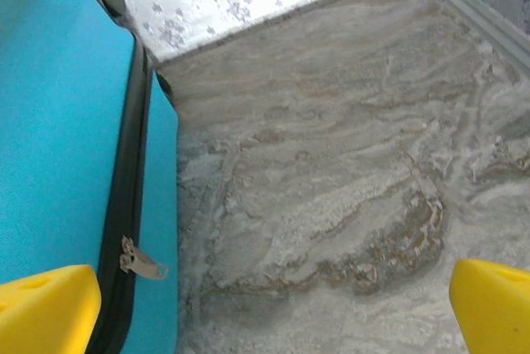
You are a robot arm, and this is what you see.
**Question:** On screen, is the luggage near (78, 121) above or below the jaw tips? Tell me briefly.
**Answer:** In the frame, the luggage near (78, 121) is above the jaw tips.

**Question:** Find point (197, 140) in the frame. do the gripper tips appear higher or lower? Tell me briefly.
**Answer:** The gripper tips are lower in the frame.

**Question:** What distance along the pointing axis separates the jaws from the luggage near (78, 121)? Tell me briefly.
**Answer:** Approx. 6.3 inches.

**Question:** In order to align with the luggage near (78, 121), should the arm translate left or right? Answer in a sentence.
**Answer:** The answer is left.

